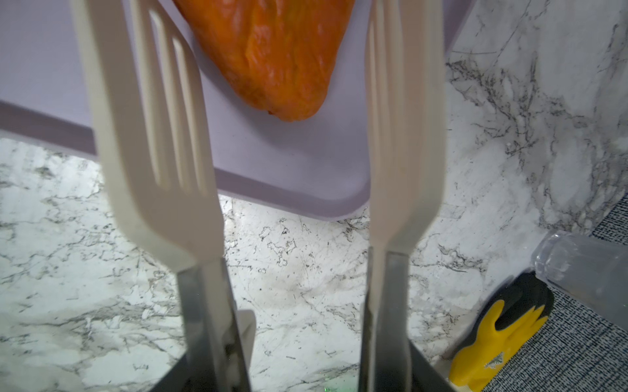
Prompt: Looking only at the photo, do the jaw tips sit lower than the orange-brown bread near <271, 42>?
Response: yes

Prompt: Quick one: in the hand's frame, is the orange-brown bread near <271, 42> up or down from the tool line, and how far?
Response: up: 97 mm

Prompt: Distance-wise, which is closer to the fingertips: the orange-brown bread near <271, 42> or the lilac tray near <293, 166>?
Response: lilac tray

